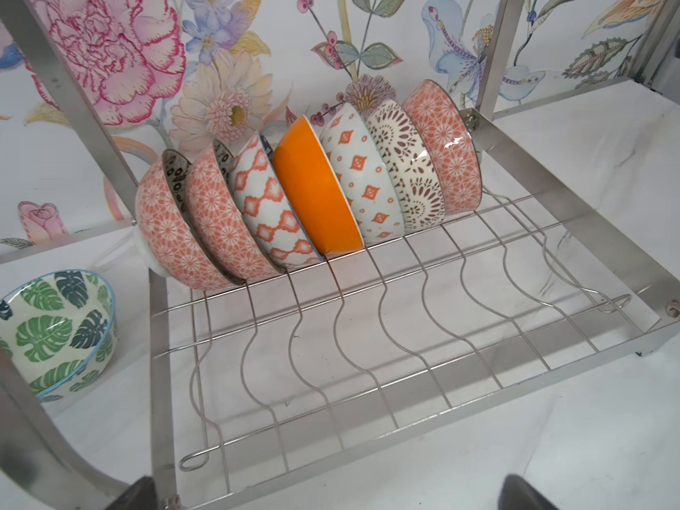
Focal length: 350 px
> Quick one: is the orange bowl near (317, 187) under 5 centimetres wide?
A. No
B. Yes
B.
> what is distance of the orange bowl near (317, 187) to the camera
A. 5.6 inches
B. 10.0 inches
B.
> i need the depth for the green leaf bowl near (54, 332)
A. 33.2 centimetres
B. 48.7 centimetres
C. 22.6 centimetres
A.
